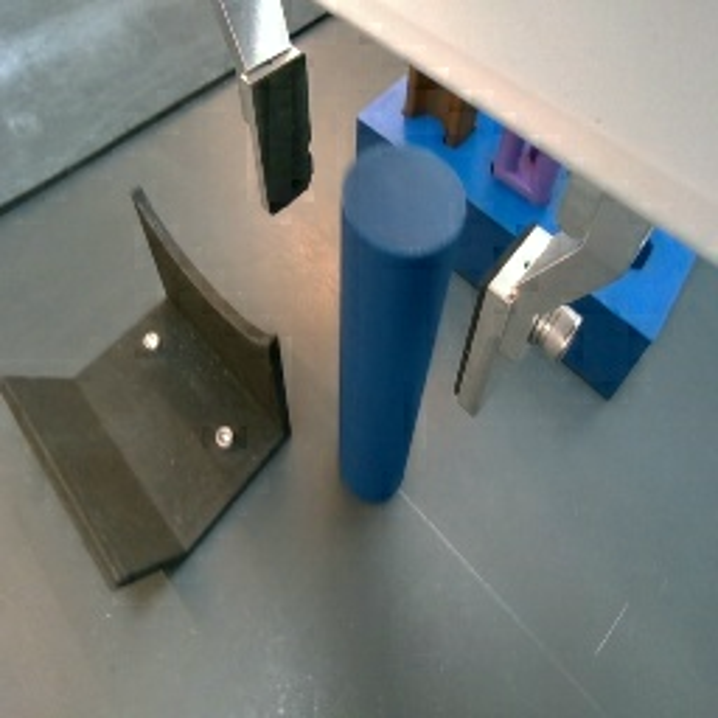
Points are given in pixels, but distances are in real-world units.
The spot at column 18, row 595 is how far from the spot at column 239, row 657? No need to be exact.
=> Around 12 centimetres
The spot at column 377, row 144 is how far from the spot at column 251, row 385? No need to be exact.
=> Around 17 centimetres
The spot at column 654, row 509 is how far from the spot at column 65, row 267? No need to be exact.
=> Around 41 centimetres
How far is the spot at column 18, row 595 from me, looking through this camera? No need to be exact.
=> Around 22 centimetres
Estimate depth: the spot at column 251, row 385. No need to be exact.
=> Around 26 centimetres
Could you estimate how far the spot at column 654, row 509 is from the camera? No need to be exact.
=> Around 25 centimetres
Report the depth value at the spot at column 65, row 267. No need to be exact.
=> Around 32 centimetres
